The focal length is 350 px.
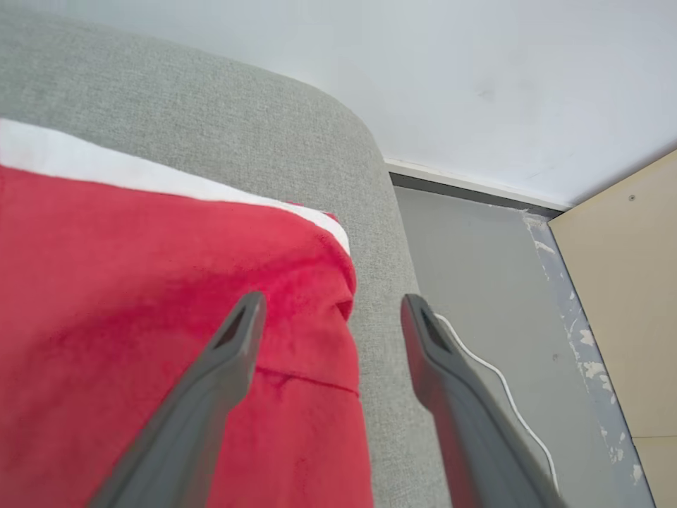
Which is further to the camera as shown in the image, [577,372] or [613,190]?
[613,190]

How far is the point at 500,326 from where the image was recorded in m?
0.725

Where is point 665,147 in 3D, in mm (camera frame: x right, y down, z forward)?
(724, -236, 746)

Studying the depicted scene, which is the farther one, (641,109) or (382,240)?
(641,109)

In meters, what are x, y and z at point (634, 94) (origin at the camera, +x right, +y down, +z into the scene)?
(0.515, -0.279, 0.587)

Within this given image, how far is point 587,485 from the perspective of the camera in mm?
633

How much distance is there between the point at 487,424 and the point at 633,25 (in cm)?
65.7

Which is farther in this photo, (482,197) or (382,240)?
(482,197)

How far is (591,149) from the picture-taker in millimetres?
732

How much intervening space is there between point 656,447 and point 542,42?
866 mm

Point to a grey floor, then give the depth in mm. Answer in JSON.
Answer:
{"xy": [472, 268], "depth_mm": 773}

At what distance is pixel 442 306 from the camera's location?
687 millimetres

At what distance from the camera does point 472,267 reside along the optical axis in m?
0.775

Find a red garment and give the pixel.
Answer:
[99, 318]

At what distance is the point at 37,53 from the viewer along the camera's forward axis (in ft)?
0.658

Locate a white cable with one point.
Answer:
[517,413]

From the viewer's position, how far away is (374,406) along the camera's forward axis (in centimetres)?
20.4

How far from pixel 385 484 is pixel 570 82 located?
64.9 cm

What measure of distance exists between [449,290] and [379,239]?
0.494 metres

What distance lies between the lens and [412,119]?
0.608m
